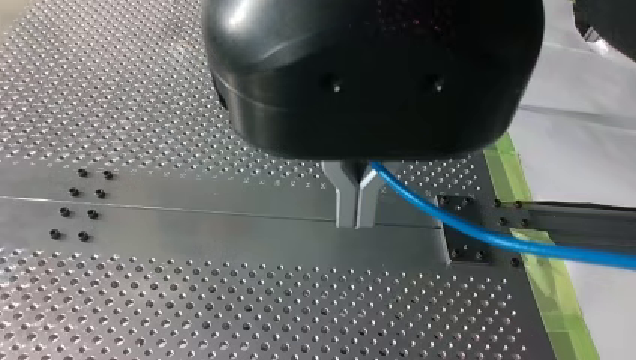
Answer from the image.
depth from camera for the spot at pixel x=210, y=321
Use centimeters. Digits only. 46.3
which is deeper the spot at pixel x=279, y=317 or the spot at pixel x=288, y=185 spot at pixel x=288, y=185
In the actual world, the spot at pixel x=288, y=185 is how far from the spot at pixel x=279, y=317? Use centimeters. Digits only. 17.9
